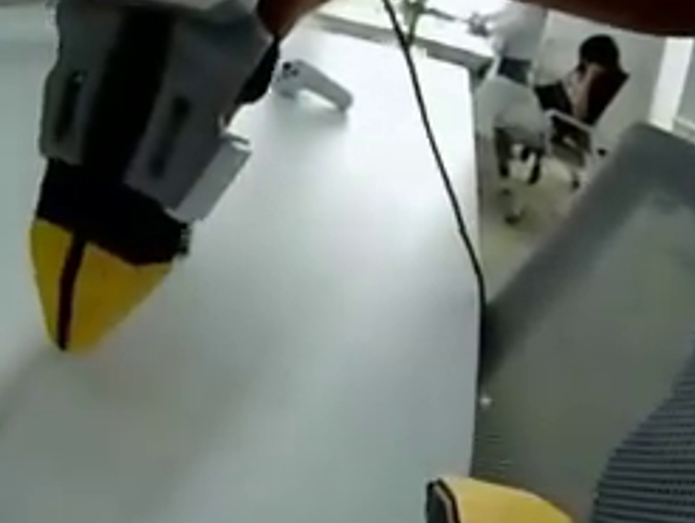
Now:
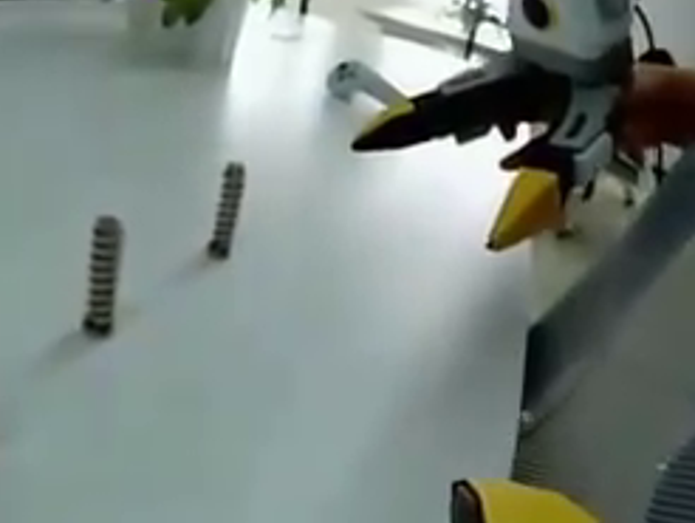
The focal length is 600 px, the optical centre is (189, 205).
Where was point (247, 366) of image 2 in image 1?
[217, 356]
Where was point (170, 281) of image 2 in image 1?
hidden
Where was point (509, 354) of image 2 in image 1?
[465, 333]
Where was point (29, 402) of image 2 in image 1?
[15, 402]
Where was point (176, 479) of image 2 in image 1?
[162, 464]
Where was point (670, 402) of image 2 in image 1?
[623, 368]
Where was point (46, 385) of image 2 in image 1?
[29, 385]
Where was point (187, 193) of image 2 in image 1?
hidden
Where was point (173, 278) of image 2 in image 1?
hidden
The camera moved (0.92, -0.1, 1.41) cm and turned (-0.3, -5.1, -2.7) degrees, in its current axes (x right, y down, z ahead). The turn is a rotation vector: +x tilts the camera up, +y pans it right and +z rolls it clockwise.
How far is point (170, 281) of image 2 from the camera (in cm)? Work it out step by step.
Match in image 1: hidden, so can't triangulate
Depth ≈ 33.4 cm
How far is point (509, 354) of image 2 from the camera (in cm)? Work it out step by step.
Match in image 1: (465, 333)
Lens distortion: too large to triangulate
Depth ≈ 30.6 cm
